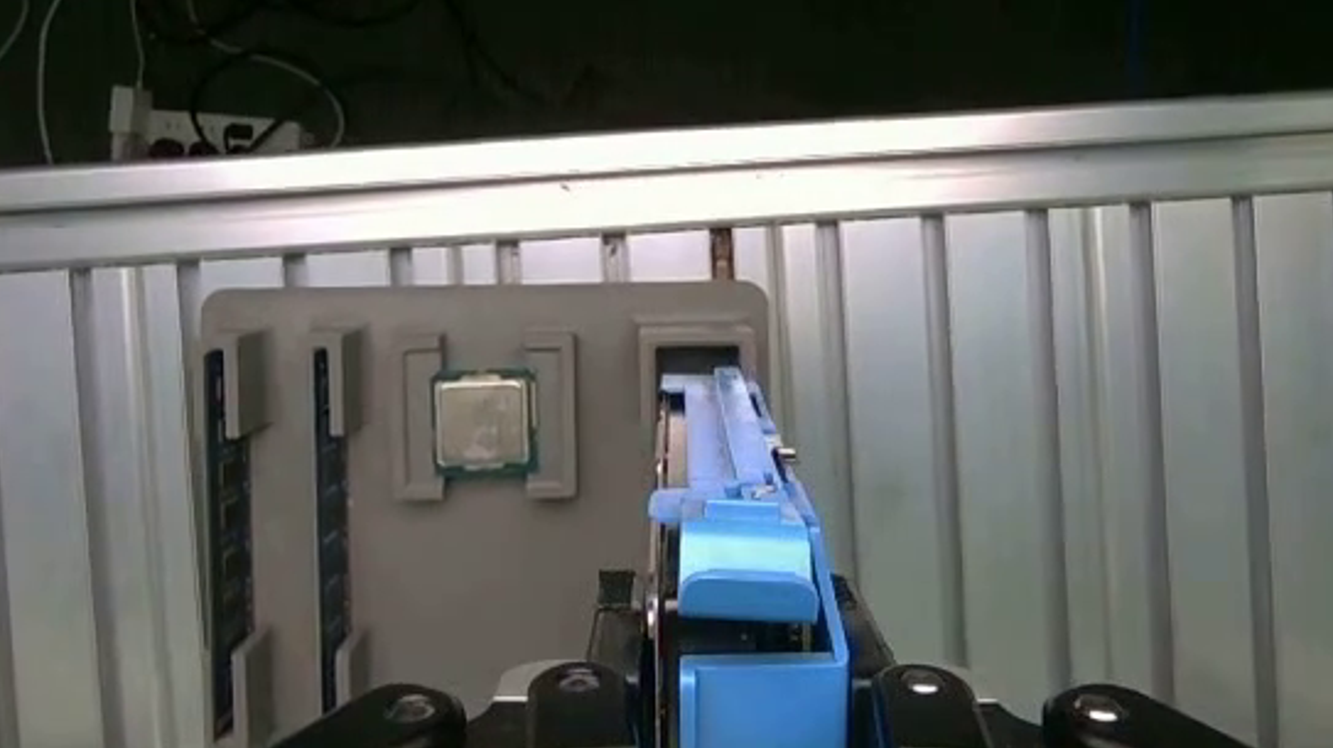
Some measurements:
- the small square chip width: 3cm
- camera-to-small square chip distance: 34cm
